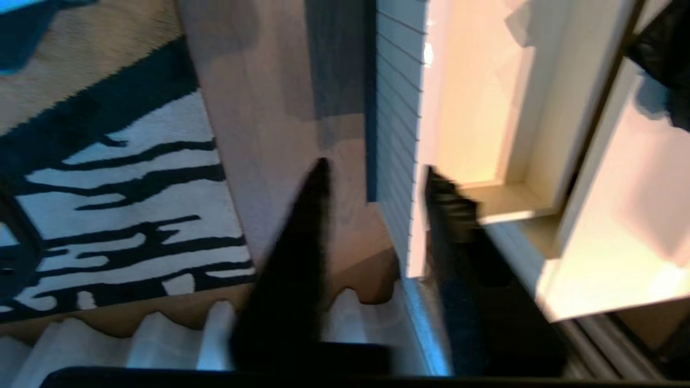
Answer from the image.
the point at <218, 25> distance from lens:
58.1 cm
more distant of the point at <611, 68> / the point at <179, 166>:
the point at <179, 166>
farther one between the point at <176, 140> and the point at <166, 286>:
the point at <166, 286>
